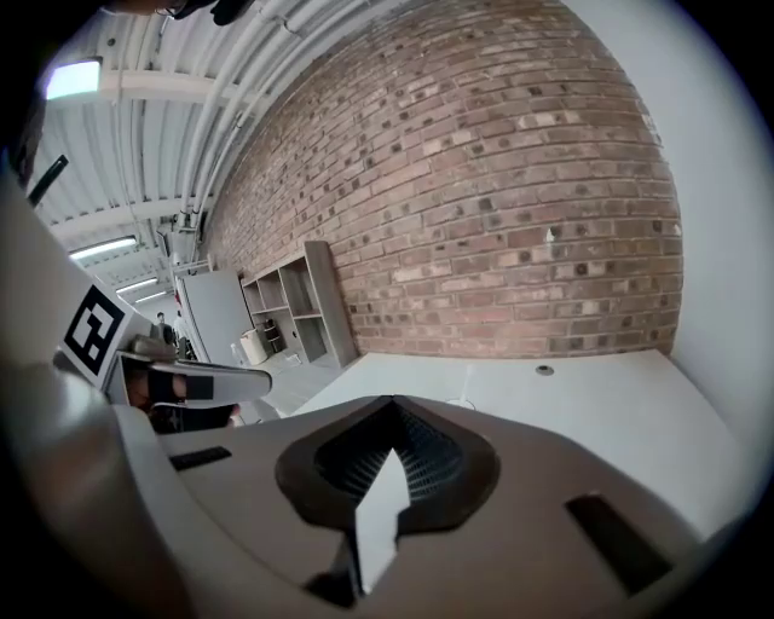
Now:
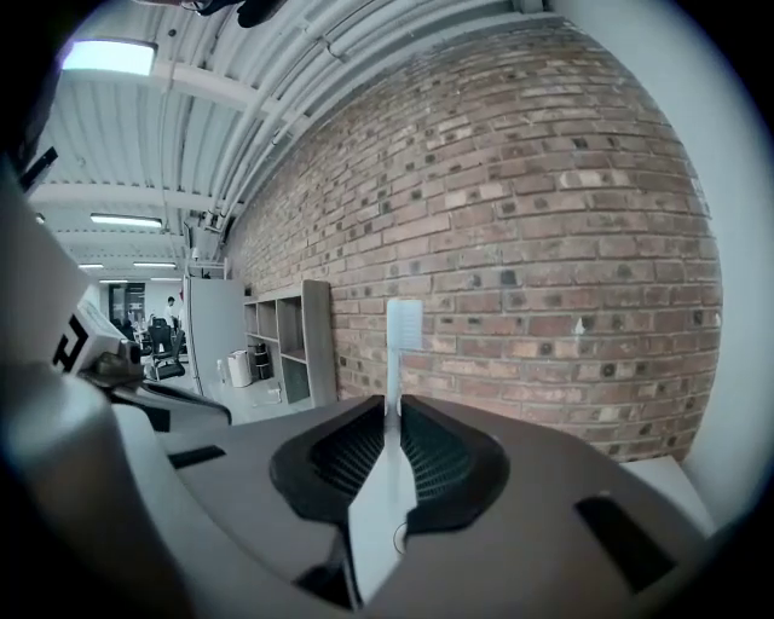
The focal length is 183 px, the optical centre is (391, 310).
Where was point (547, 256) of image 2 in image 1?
[514, 183]
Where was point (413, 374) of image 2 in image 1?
[418, 300]
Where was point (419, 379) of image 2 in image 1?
[424, 303]
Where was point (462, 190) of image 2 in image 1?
[436, 139]
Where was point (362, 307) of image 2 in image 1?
[362, 255]
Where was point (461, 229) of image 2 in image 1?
[440, 171]
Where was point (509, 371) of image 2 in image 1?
[498, 280]
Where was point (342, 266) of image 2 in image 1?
[337, 223]
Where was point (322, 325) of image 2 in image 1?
[327, 281]
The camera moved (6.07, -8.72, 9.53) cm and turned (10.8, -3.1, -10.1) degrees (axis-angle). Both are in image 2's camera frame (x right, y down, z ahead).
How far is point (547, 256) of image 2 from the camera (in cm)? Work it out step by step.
In image 1: (514, 183)
Lens distortion: too large to triangulate
Depth by eye ≈ 33.8 cm
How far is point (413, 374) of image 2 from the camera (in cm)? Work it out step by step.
In image 1: (418, 300)
Lens distortion: small
With the camera's turn undone = (418, 300) rotated by (-10.8, 3.1, 10.1) degrees = (427, 340)
Shift in y = 340 − 374 = -34 px
Pixels from centre = 340 − 310 = 30 px
Depth = (focal length × move down − pixels from centre × move ahead) / shift = (183 × (-8.72) − 30 × 9.53) / (-34) = (-1595.76 − 285.9) / (-34) = -1881.66 / (-34) = 55.3 cm
